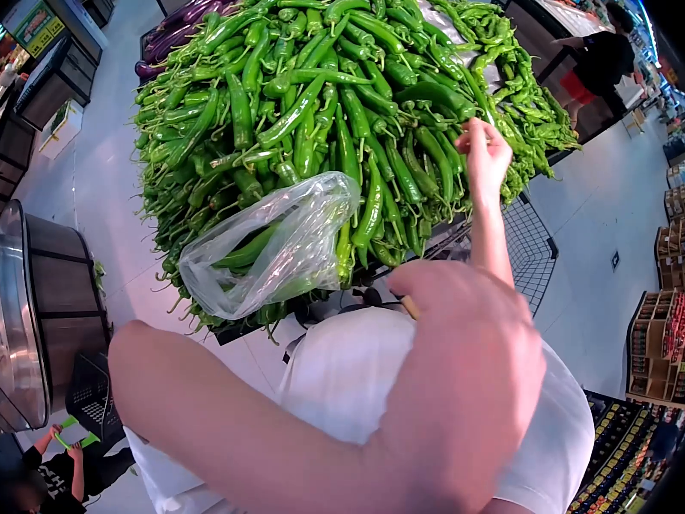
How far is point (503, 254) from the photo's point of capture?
359 millimetres

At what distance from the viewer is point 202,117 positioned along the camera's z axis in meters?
0.379

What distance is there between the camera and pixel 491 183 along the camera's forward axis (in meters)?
0.315

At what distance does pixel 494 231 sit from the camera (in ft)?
1.127

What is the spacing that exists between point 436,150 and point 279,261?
15.88 inches

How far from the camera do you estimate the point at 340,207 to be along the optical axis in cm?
33.8

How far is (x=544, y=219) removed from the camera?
65.93 inches

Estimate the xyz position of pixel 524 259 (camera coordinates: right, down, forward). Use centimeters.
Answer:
(94.0, 1.4, 112.6)

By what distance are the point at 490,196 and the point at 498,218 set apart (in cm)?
3.7

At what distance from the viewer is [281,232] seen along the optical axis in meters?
0.371

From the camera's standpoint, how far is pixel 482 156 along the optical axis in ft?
0.998

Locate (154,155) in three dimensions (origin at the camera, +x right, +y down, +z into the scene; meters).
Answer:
(-0.410, -0.225, 0.439)

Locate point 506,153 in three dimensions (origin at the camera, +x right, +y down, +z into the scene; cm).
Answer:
(23.6, -14.6, 30.1)

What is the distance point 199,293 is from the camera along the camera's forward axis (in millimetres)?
282
